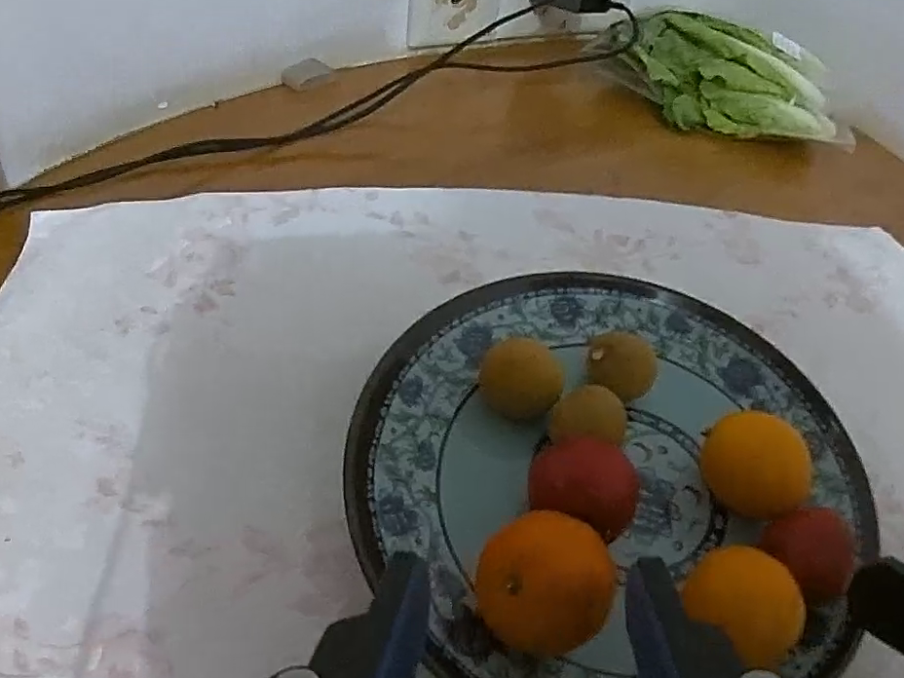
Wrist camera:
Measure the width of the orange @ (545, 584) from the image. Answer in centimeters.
3.4 cm
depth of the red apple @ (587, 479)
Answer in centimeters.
15.8 cm
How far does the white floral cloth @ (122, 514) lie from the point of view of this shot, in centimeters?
15.4 cm
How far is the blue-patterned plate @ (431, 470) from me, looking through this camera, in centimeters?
17.8 cm
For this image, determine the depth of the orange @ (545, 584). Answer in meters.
0.133 m
